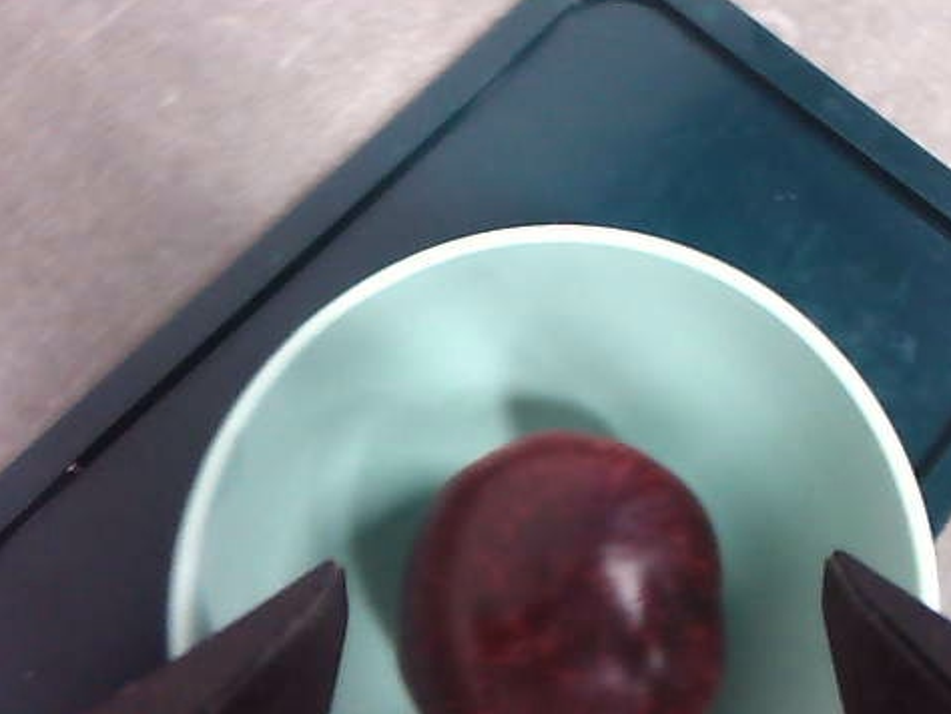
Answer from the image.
If you want to line up with the teal bowl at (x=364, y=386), is it a left or a right move? Left.
Distance of the plum from the gripper fingertips (centimetres)? Roughly is fine. Don't use digits. Three centimetres.
The teal bowl — how far ahead of the fingertips along the approach axis (centimetres)? Roughly is fine. Don't use digits. Six centimetres.
